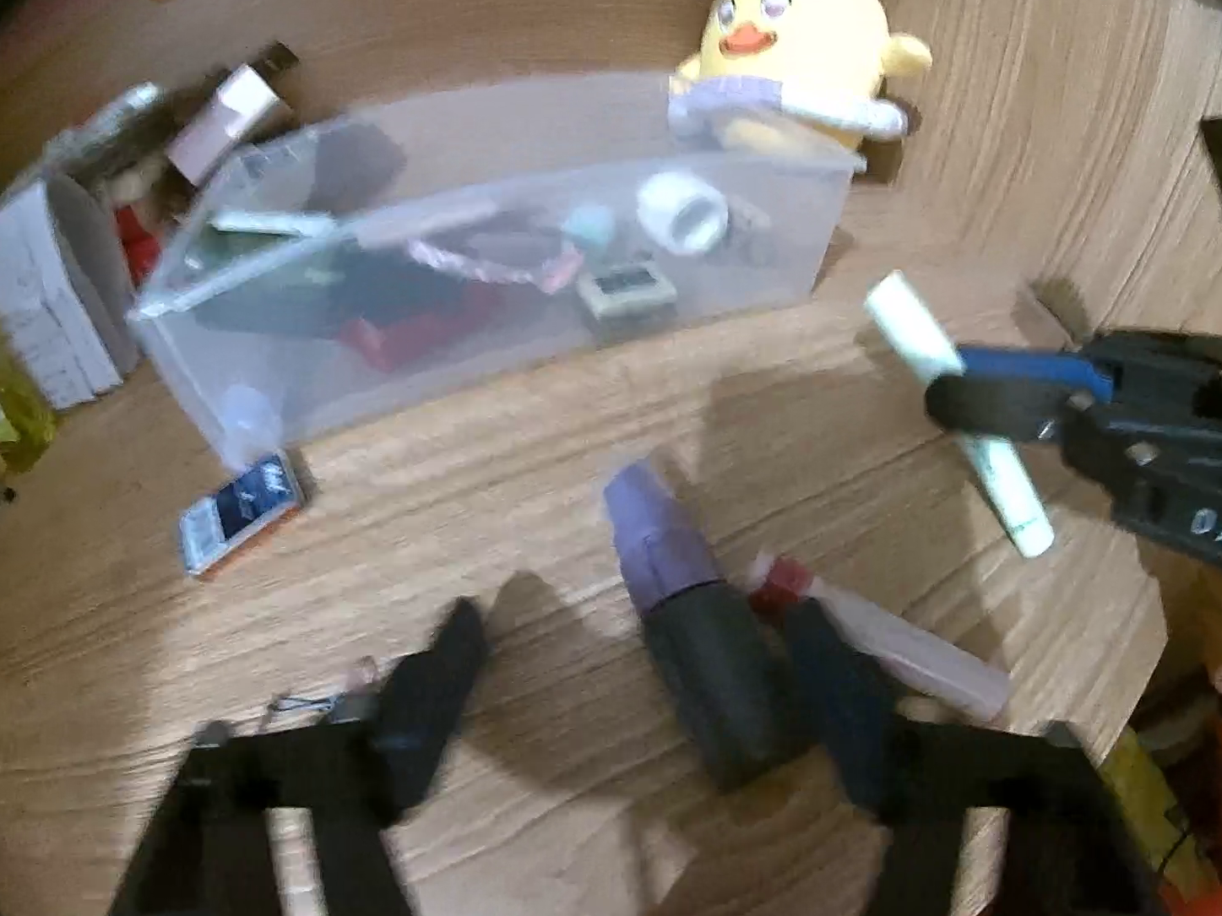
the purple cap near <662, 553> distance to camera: 13 cm
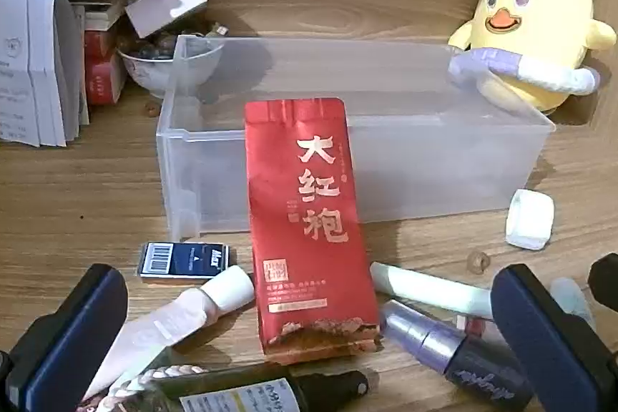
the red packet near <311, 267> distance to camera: 20 cm
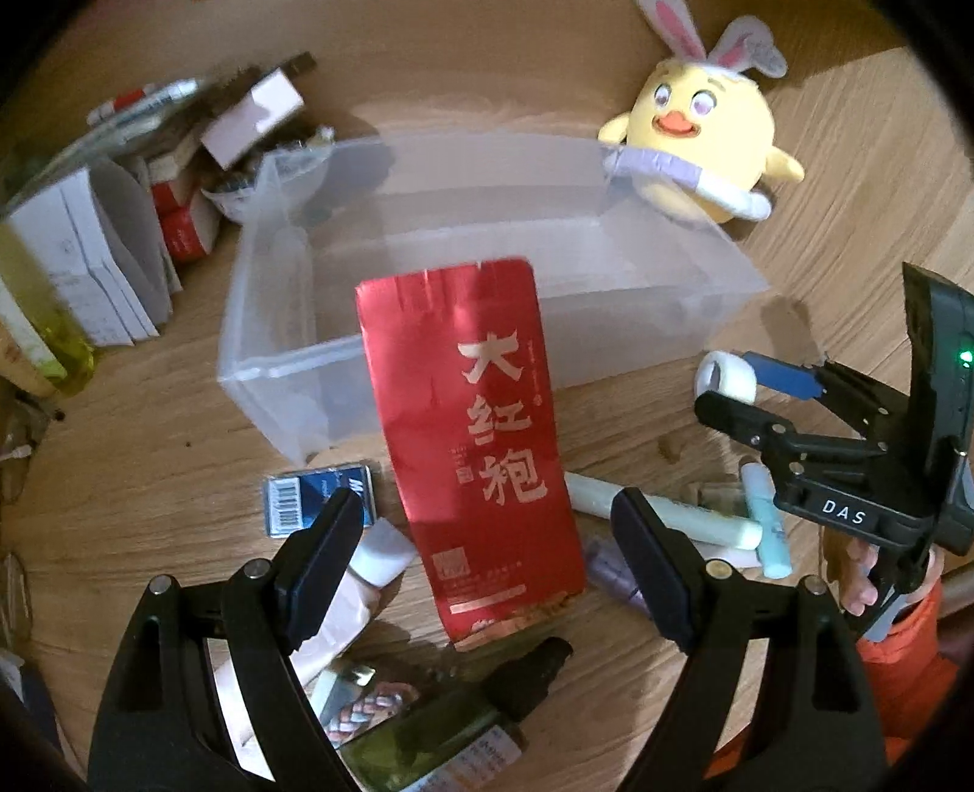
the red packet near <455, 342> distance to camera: 11 cm
